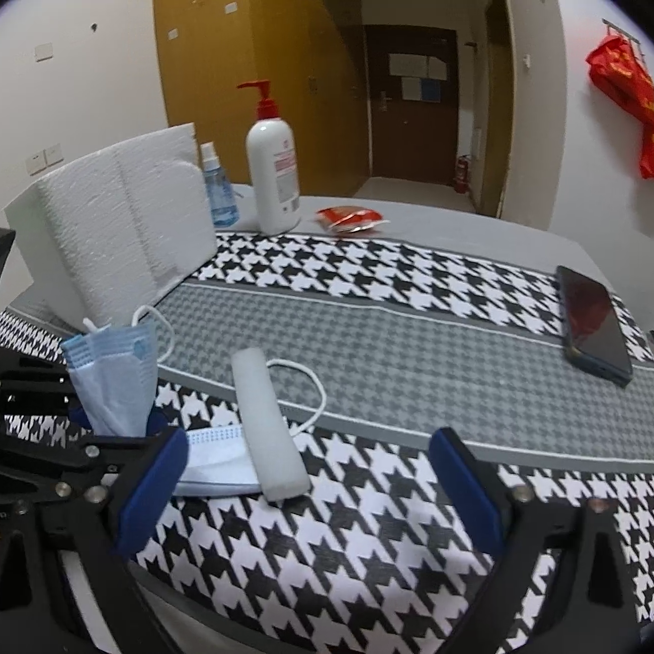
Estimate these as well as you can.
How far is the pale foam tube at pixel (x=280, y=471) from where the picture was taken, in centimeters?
13
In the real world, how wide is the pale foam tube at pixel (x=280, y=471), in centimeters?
2
